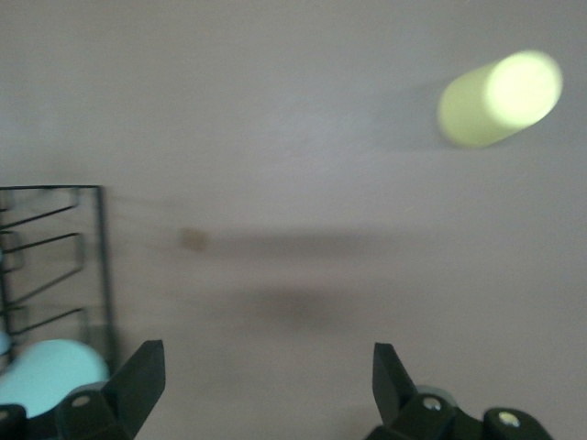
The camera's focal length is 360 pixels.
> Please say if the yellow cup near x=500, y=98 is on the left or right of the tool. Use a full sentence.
To reach the yellow cup near x=500, y=98, the hand has to go right.
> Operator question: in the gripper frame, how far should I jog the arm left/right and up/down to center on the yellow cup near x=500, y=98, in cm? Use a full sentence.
The gripper should go 17.5 cm to the right and 14.3 cm up.
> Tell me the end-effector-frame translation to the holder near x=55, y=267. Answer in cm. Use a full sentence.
It's 26.7 cm to the left, 2.2 cm down and 24.7 cm forward in the gripper's frame.
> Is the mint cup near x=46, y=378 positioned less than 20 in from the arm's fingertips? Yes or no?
Yes.
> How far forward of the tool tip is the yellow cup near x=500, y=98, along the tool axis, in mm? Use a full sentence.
The gripper's remaining advance to be level with the yellow cup near x=500, y=98 is 131 mm.
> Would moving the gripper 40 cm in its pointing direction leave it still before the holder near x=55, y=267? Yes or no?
No.
